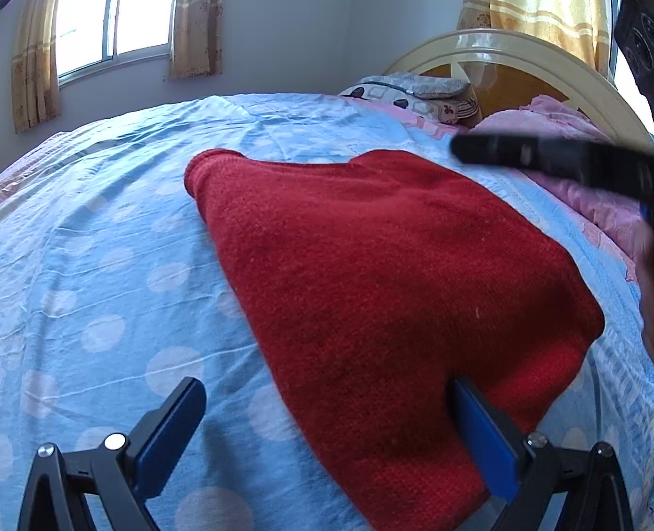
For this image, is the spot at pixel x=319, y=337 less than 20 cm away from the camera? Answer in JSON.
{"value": true}
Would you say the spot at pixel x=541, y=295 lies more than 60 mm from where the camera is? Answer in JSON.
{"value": true}
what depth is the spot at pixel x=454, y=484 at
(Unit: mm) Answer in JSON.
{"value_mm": 69}
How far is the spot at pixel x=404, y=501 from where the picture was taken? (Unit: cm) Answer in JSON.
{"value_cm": 6.8}
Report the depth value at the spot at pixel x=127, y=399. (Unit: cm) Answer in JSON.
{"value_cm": 9.3}
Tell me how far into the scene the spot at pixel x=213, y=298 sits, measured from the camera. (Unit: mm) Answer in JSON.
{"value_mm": 150}
